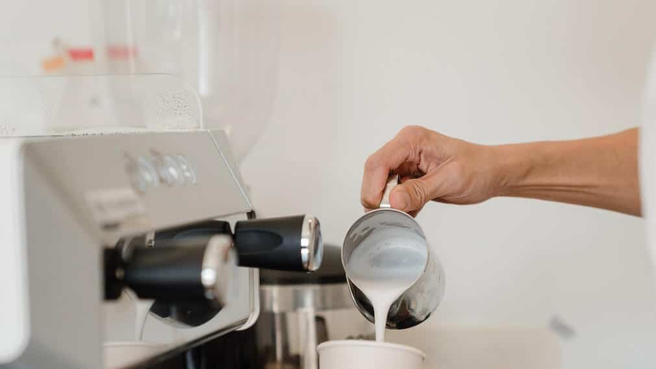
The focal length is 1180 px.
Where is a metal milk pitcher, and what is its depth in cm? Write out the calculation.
Pixel: (419, 289)
Edges: (387, 181), (417, 324)
Size in the image = √((417 − 387)² + (324 − 181)²) = 146 px
True size ≈ 13.1 cm
Distance = focal length × true size / size in the image = 1180 × 13.1 / 146 = 105.9 cm
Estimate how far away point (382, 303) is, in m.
1.04
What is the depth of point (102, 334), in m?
0.74
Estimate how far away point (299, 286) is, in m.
1.18
